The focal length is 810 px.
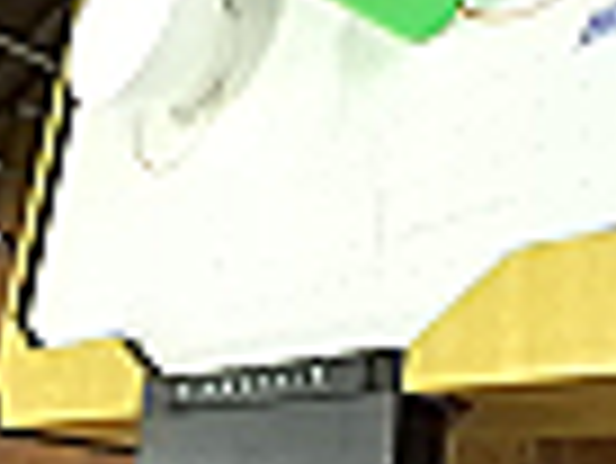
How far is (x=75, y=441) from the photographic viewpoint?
2.465 ft

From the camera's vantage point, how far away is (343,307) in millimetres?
453

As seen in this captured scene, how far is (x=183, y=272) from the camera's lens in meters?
0.595

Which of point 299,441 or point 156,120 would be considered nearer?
point 299,441

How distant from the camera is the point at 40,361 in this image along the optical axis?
69.3 centimetres

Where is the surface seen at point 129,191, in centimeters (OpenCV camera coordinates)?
(-14.3, -3.2, 69.8)

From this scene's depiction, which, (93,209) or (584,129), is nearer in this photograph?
(584,129)

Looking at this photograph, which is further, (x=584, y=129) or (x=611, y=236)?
(x=584, y=129)

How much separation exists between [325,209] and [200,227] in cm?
13.3

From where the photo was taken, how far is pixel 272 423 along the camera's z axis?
43.0cm

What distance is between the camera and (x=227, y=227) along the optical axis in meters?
0.570

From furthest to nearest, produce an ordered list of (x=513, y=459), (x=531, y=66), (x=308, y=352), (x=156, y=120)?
(x=513, y=459) > (x=156, y=120) > (x=308, y=352) > (x=531, y=66)

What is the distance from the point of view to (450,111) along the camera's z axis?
1.443ft

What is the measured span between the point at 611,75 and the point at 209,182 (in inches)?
12.78

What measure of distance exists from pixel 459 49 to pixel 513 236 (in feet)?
0.425

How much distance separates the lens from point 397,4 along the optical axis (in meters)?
0.447

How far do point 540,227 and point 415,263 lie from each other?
77 mm

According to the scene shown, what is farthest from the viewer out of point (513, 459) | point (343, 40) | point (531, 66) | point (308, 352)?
point (513, 459)

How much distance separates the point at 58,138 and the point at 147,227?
23.9cm

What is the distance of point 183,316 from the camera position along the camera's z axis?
576 millimetres

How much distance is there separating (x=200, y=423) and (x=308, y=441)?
0.091 m

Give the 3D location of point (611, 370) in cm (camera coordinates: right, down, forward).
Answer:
(11.7, 5.3, 29.7)

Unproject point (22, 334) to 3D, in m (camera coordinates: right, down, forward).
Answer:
(-0.243, 0.090, 0.744)
